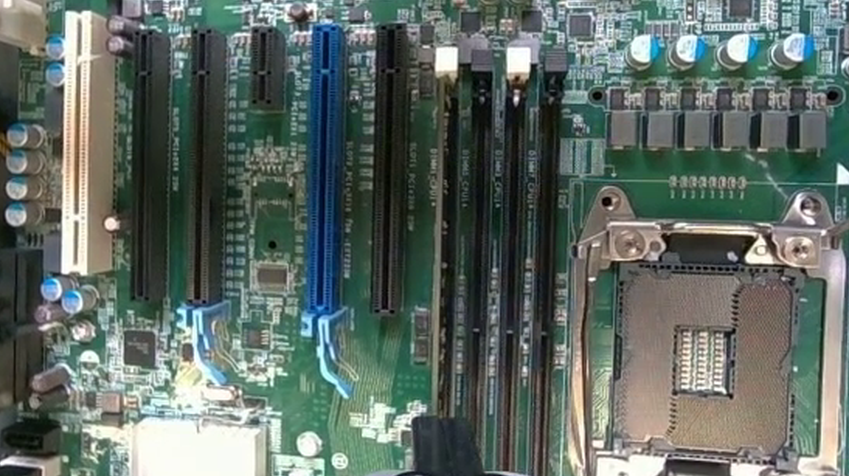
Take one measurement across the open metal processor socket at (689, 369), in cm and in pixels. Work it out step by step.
Real size ~ 7.7 cm
Opposite edges: (572, 366), (842, 374)
Apparent size = sqrt((842 - 572)**2 + (374 - 366)**2) = 270 px
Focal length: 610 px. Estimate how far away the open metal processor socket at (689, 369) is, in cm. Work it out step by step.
Distance from the camera = focal length * real size / apparent size = 610 * 7.7 / 270 = 17.4 cm
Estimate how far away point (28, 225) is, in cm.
21.5
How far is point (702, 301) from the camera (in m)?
0.182
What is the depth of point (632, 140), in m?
0.180
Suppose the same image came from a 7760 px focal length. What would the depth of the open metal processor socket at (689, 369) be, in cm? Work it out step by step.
Distance from the camera = focal length * real size / apparent size = 7760 * 7.7 / 270 = 221.3 cm
